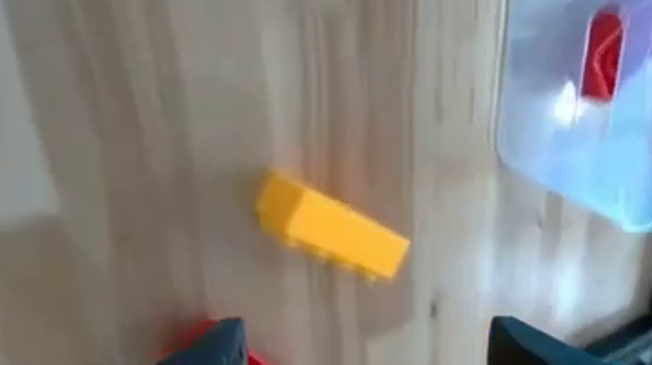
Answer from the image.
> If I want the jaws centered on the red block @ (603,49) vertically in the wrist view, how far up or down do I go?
41 millimetres up.
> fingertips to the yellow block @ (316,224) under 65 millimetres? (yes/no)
No.
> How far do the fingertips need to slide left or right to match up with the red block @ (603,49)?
151 millimetres to the right.
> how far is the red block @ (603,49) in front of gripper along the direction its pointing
252 millimetres.
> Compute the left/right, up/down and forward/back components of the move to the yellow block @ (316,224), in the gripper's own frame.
11 millimetres to the left; 24 millimetres down; 137 millimetres forward.
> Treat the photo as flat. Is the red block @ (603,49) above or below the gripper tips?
Above.
